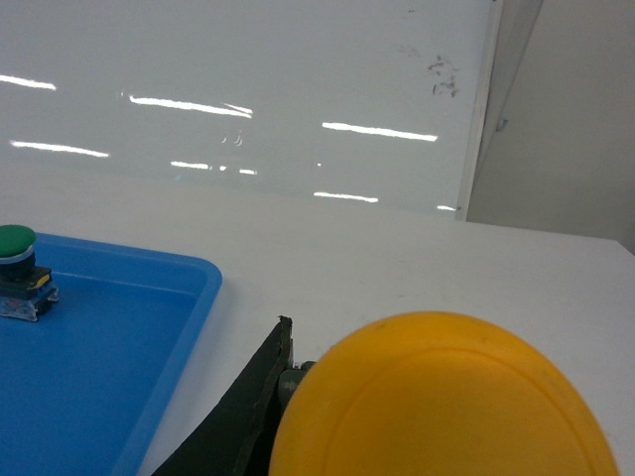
depth order the spot at [315, 380] vs the spot at [258, 268] - farther = The spot at [258, 268].
the spot at [441, 172] observed depth = 62 cm.
farther one between the spot at [396, 268] and the spot at [289, 97] = The spot at [289, 97].
foreground pick, the spot at [302, 402] vs the spot at [260, 227] = The spot at [302, 402].
3D distance between the spot at [396, 268] and the spot at [315, 380] = 43 cm.
line length the spot at [302, 402] to the spot at [258, 268] = 39 cm.
